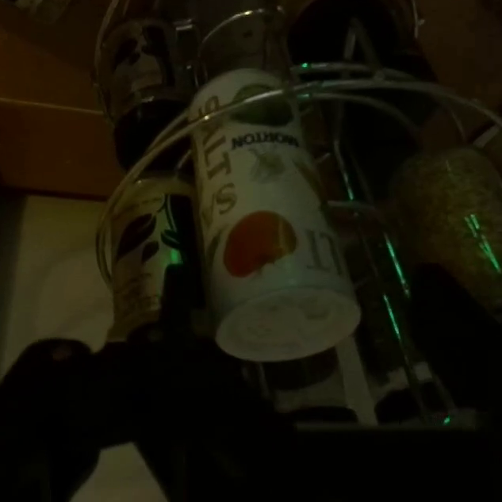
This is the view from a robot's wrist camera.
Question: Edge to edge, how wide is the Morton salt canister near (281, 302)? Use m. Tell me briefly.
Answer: About 0.037 metres.

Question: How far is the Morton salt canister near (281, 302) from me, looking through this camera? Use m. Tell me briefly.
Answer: Depth: 0.152 metres.

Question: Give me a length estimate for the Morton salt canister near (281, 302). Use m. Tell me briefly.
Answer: Roughly 0.078 metres at its longest.

